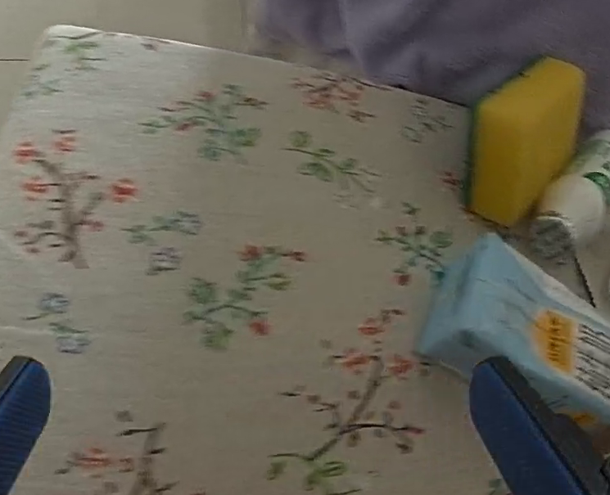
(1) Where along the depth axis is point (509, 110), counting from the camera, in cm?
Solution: 19.9 centimetres
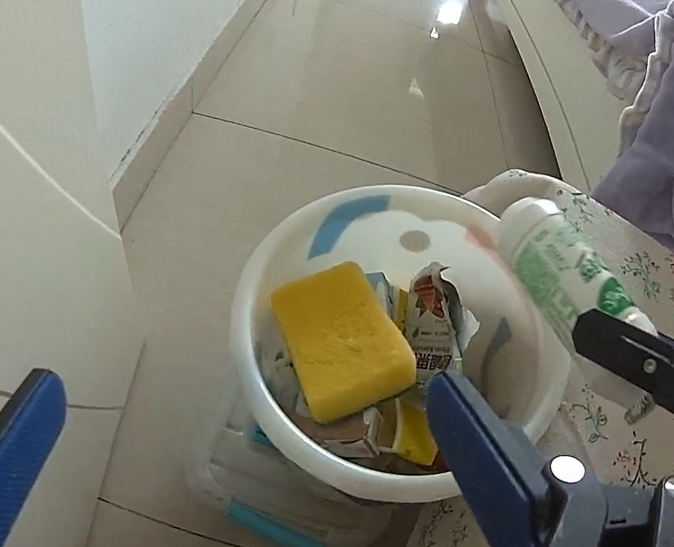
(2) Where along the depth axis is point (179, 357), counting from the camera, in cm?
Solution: 49.7 centimetres
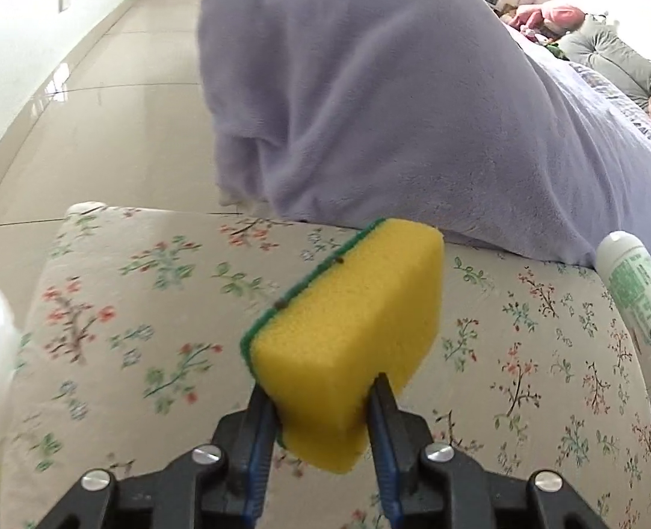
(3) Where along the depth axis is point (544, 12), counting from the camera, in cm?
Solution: 173.1 centimetres
